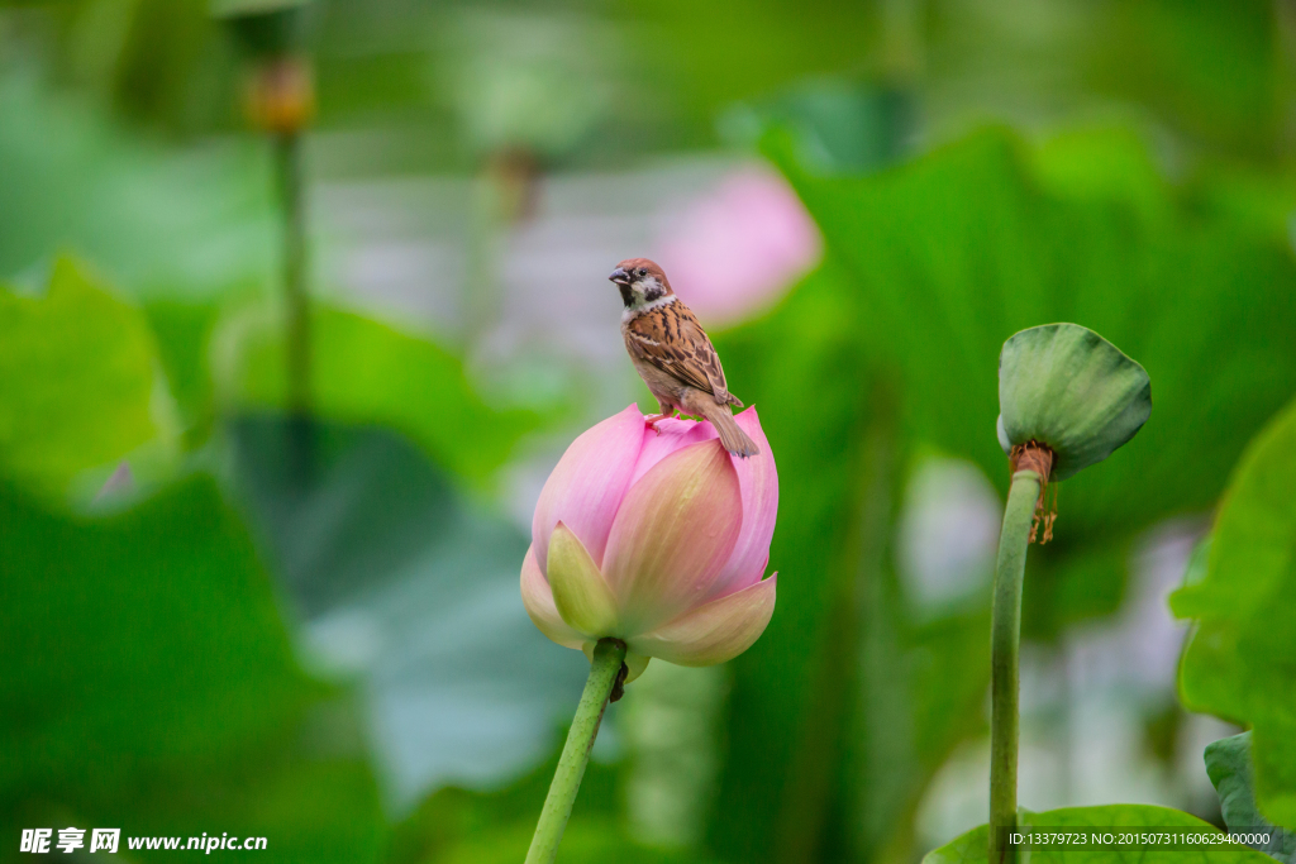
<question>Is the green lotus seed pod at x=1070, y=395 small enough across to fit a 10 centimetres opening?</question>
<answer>yes</answer>
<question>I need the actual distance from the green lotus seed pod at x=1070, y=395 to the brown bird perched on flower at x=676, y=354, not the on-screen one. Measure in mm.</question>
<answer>approx. 205 millimetres</answer>
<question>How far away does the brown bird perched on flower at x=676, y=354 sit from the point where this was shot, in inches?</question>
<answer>approx. 27.1 inches</answer>
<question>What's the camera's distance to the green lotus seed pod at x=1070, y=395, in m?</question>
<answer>approx. 0.638 metres</answer>
